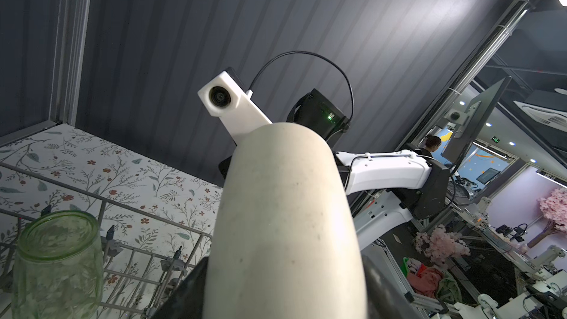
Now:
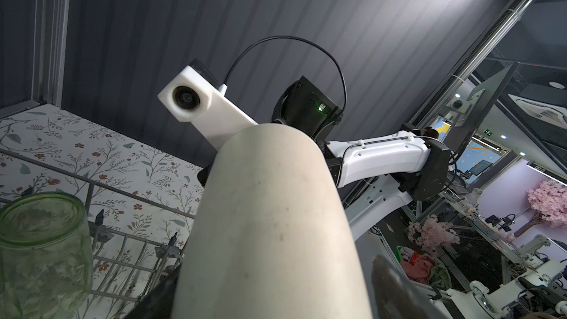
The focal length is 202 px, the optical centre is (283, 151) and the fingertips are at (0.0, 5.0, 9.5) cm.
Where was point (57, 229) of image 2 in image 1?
[74, 244]
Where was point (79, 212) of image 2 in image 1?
[93, 229]
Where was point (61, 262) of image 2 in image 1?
[75, 275]
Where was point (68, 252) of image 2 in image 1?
[83, 265]
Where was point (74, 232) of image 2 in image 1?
[88, 247]
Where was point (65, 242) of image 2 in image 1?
[80, 256]
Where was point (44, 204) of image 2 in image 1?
[62, 221]
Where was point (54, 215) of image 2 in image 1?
[70, 231]
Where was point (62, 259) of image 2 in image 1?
[77, 272]
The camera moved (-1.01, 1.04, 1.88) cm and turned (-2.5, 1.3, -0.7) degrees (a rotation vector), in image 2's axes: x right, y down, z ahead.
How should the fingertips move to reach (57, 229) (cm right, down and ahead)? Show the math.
Same point in image 1: (74, 244)
Lens distortion: small
Without the rotation = (74, 244) rotated by (2.5, -1.3, 0.7) degrees = (67, 233)
Parallax in x = 67 - 57 = 10 px
Pixels from centre = 67 - 283 = -216 px
Depth = (focal length * move right - pixels from centre * move ahead) / parallax = (202 * (-1.01) - (-216) * 1.88) / 10 = (-204.02 - (-406.08)) / 10 = 202.06 / 10 = 20.2 cm
Right of the camera ≈ -22.7 cm
Down from the camera ≈ 7.3 cm
Offset = (right, down, depth) - fingertips = (-22.7, 7.3, 20.2) - (0.0, 5.0, 9.5) = (-22.7, 2.3, 10.7) cm
Between the fingers? no
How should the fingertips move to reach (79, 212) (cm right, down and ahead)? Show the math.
Same point in image 1: (93, 229)
Lens distortion: small
Without the rotation = (93, 229) rotated by (2.5, -1.3, 0.7) degrees = (86, 218)
Parallax in x = 86 - 79 = 7 px, too small to triangulate
Depth by eye ≈ 21.7 cm
Right of the camera ≈ -22.0 cm
Down from the camera ≈ 6.2 cm
Offset = (right, down, depth) - fingertips = (-22.0, 6.2, 21.7) - (0.0, 5.0, 9.5) = (-22.0, 1.2, 12.2) cm
Between the fingers? no
